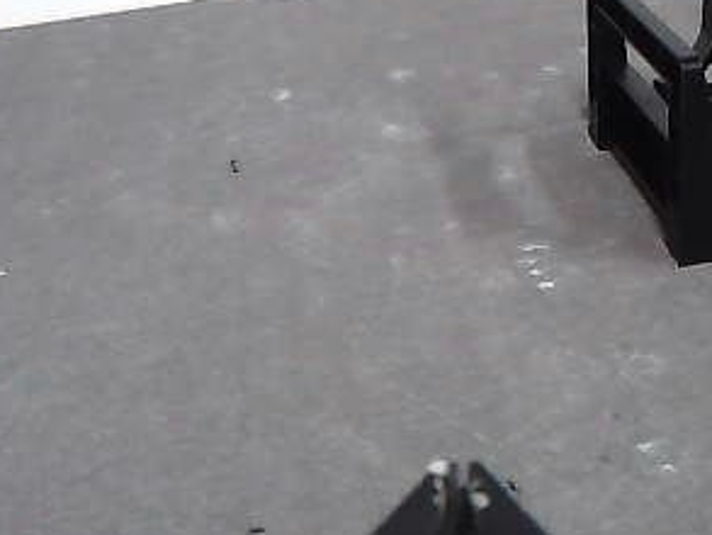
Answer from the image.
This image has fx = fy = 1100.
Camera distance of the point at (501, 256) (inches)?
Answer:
16.6 in
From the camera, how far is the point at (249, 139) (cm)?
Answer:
54.6 cm
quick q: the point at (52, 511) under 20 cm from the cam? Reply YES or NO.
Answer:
NO
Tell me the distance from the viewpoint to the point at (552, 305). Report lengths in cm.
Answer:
38.7 cm
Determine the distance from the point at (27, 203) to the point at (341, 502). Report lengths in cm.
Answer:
26.4 cm
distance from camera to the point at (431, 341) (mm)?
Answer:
380 mm
